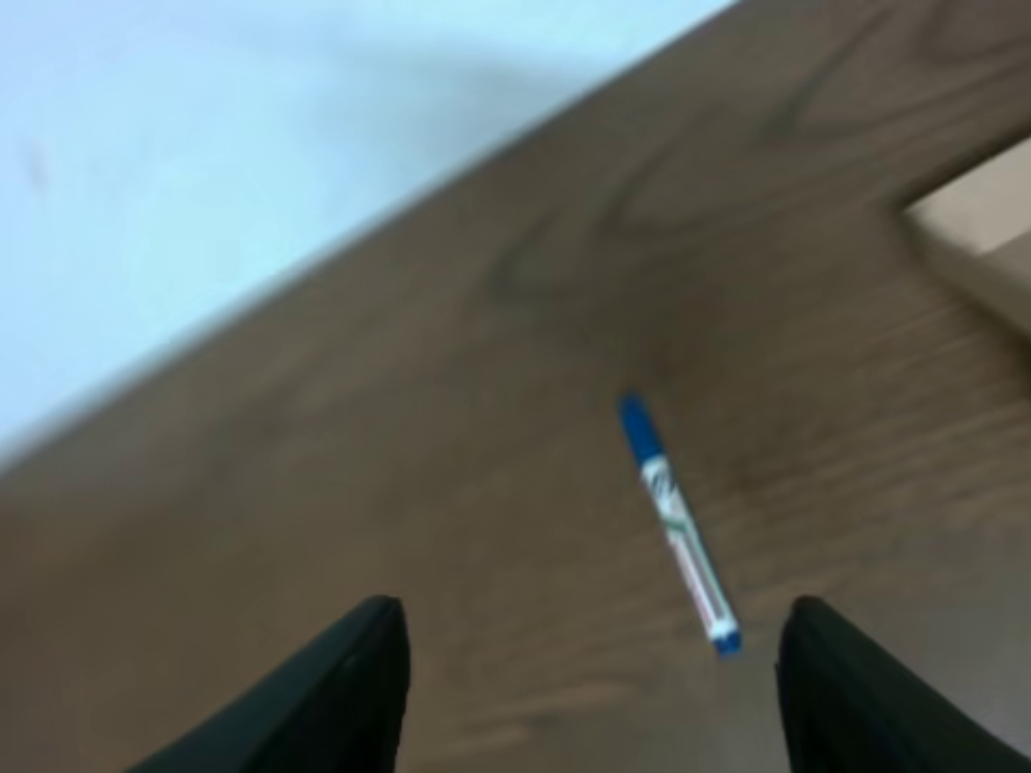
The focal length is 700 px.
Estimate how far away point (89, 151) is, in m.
0.38
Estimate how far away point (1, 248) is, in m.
0.41
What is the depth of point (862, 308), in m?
0.36
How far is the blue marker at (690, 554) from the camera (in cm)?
36.4
